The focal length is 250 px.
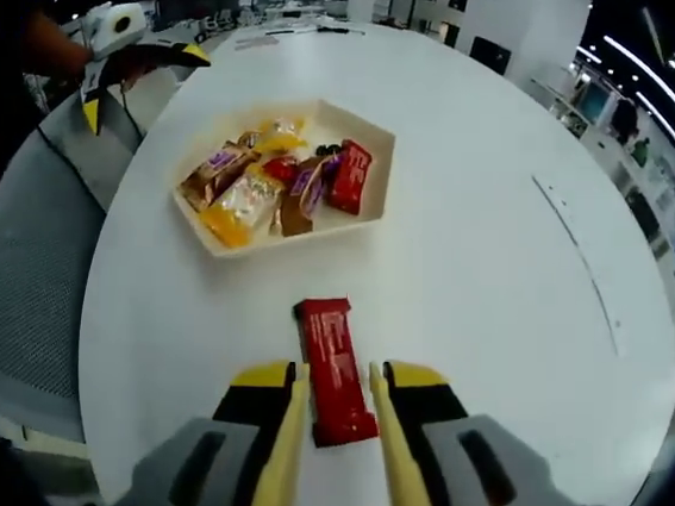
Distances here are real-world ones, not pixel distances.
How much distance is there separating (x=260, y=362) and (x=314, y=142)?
0.731 ft

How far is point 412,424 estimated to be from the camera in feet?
0.20

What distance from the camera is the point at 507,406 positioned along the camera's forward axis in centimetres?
13.0

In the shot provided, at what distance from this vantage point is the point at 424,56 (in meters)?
0.62

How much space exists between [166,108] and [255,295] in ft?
1.41

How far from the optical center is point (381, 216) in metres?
0.17

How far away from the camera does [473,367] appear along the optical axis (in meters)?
0.15

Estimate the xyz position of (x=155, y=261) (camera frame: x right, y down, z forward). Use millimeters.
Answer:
(-156, 7, 174)

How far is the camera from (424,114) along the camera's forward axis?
334 millimetres

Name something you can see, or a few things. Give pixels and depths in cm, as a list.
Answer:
- snack bar (332, 367): 13.5 cm
- hexagonal tray (376, 158): 23.5 cm

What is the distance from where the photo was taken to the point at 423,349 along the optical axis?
0.15 m

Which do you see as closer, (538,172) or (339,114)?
(339,114)

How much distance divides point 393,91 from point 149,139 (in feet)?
1.37

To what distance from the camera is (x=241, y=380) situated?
84mm

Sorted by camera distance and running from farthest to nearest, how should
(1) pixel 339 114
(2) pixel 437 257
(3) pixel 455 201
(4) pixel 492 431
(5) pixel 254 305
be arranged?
(1) pixel 339 114 > (3) pixel 455 201 > (2) pixel 437 257 > (5) pixel 254 305 > (4) pixel 492 431

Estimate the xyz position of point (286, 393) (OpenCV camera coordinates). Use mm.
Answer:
(-18, 48, 76)

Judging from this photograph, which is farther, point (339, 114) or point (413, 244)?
point (339, 114)

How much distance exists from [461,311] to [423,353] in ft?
0.15
